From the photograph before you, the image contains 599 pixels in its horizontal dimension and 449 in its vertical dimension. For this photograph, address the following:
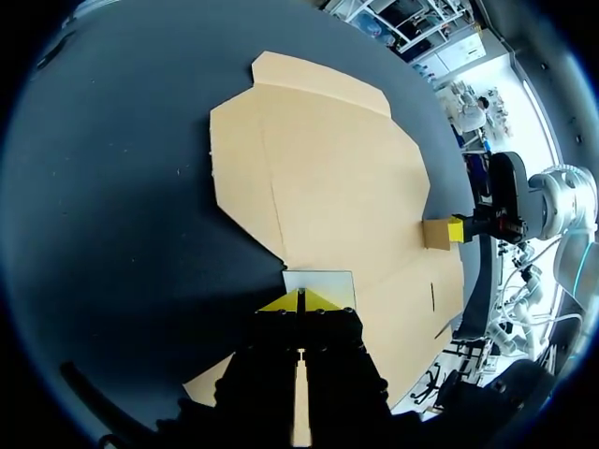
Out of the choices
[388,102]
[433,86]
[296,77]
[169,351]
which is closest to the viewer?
[169,351]

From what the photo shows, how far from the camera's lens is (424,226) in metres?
0.21

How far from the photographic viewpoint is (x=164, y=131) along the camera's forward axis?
9.1 centimetres

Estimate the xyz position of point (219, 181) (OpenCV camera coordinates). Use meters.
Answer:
(-0.046, -0.021, 0.102)

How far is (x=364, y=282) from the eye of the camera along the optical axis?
0.479 ft

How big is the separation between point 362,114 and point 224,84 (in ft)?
0.46

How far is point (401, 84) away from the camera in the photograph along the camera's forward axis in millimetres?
282

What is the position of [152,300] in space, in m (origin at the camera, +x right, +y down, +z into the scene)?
(-0.079, 0.043, 0.076)

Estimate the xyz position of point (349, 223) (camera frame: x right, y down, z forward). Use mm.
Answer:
(36, 3, 146)

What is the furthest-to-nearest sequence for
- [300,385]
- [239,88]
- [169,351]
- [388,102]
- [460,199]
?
[460,199], [388,102], [239,88], [300,385], [169,351]

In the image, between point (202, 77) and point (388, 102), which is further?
point (388, 102)

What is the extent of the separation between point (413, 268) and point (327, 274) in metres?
0.12

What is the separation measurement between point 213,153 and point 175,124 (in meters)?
0.04

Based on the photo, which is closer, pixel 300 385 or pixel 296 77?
pixel 300 385

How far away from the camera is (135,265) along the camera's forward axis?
7.5 centimetres

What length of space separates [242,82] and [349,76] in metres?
0.13

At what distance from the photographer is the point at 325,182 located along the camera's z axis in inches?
5.52

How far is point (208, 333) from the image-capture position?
0.289 ft

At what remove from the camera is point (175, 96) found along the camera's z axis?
95 mm

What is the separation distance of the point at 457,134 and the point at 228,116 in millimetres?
4045

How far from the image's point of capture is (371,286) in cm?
14.9

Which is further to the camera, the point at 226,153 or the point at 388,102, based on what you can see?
the point at 388,102

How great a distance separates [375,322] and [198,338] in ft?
0.46
